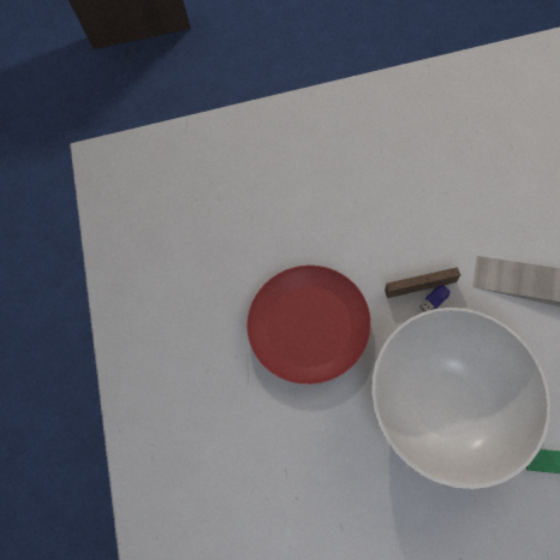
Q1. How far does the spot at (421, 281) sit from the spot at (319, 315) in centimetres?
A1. 12 cm

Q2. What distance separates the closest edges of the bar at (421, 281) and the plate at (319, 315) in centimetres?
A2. 3 cm

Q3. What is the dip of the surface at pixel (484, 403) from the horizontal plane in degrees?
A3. 15 degrees

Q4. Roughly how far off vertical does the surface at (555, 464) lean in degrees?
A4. 90 degrees

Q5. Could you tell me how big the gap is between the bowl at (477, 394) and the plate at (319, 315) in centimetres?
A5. 3 cm

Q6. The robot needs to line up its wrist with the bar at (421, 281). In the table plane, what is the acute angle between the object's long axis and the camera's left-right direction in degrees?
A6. 11 degrees

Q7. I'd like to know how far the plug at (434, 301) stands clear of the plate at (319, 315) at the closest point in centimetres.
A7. 6 cm

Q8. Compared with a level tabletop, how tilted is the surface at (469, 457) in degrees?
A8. 43 degrees

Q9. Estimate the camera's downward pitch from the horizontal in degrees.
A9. 67 degrees

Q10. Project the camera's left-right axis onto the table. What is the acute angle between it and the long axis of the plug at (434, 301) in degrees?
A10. 40 degrees

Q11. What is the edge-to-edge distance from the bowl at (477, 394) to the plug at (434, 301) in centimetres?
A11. 4 cm

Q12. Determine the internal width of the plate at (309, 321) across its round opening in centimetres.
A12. 14 cm

